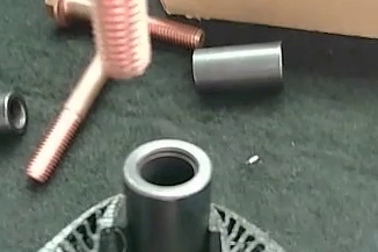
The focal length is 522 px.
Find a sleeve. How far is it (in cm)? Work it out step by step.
Location: (166, 207)
Edge pixels: (126, 222), (209, 222)
Size in pixels = 209 - 126 = 83 px
Actual size: about 1.8 cm
Distance from the camera = focal length * actual size / size in pixels = 522 * 1.8 / 83 = 11.3 cm
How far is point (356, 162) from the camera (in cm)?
19.2
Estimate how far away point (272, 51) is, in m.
0.202
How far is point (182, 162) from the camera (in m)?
0.117
